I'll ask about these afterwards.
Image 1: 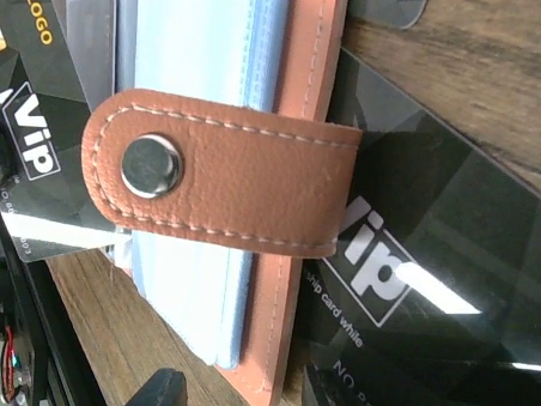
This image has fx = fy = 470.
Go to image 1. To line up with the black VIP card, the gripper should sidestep left.
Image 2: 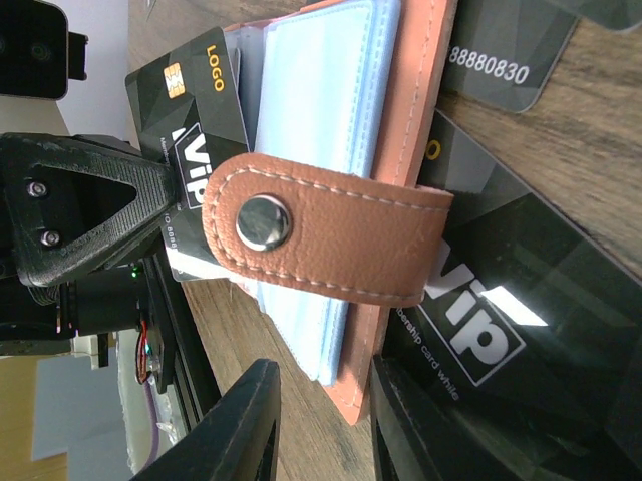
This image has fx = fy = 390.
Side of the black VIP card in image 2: right.
